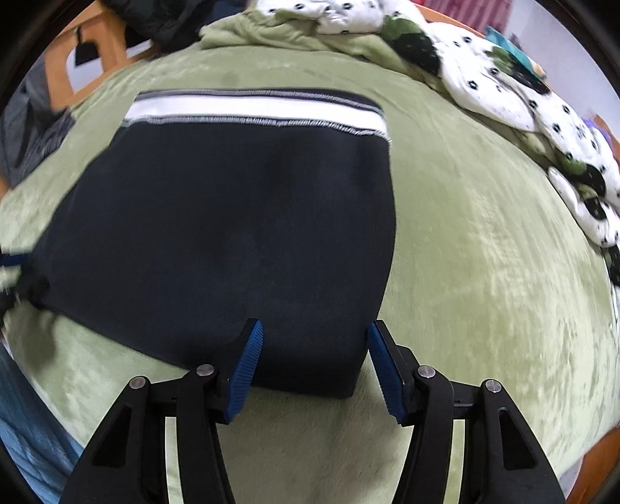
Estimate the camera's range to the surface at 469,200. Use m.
roughly 0.239 m

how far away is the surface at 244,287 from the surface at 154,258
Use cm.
roughly 6.5 cm

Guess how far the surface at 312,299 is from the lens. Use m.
roughly 0.124 m

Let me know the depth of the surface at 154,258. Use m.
roughly 0.126 m

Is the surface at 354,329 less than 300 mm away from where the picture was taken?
yes

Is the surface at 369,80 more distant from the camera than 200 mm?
yes

